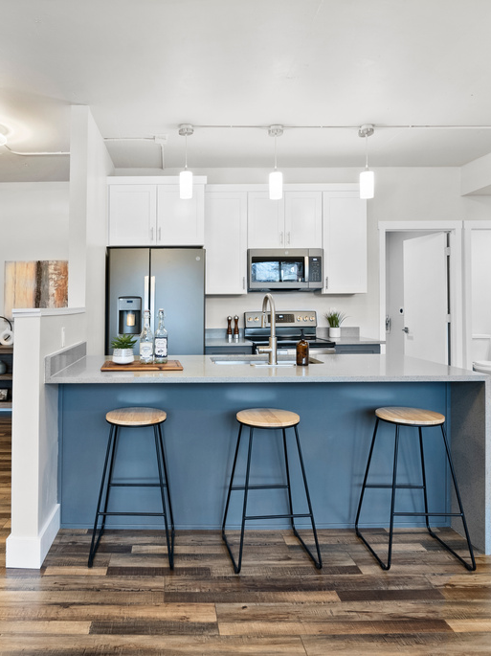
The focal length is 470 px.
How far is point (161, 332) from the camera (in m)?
2.811
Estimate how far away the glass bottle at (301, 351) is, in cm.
268.4
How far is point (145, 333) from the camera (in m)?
2.770
